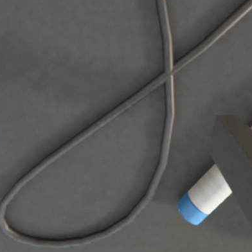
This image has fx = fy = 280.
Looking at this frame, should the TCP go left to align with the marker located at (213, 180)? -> no
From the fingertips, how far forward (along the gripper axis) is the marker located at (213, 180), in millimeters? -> approximately 8 mm
